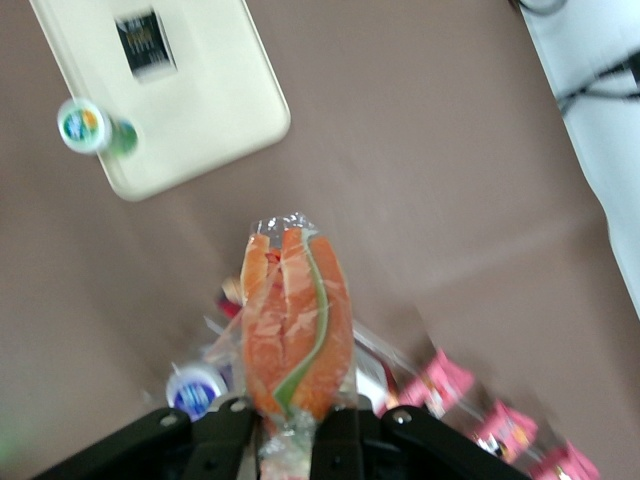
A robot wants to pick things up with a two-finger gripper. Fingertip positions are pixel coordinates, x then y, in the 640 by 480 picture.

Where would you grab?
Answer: [[88, 161], [107, 101]]

